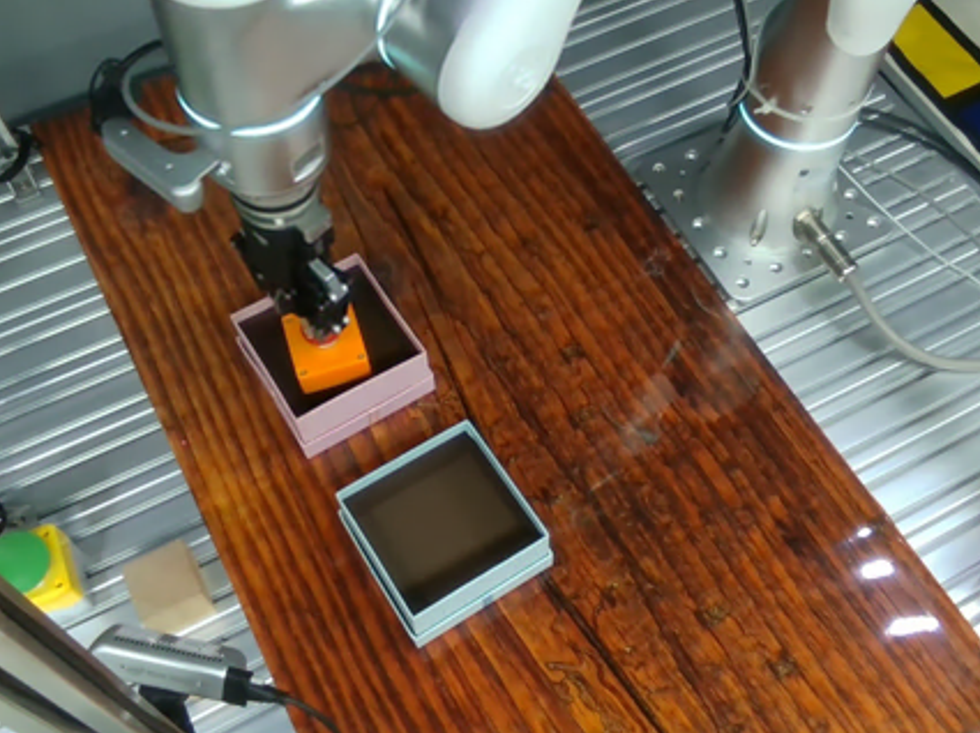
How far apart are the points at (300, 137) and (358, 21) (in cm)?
10.5
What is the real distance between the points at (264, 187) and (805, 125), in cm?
55.7
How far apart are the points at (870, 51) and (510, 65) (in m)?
0.464
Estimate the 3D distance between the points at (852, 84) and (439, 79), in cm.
50.6
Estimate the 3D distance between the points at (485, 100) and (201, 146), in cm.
22.0
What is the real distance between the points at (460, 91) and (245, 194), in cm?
20.4
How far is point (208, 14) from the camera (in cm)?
63.0
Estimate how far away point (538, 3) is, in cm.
65.4
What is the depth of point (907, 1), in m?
0.939
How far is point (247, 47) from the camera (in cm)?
65.6
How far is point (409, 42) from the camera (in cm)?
67.8
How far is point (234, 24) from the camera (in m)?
0.638
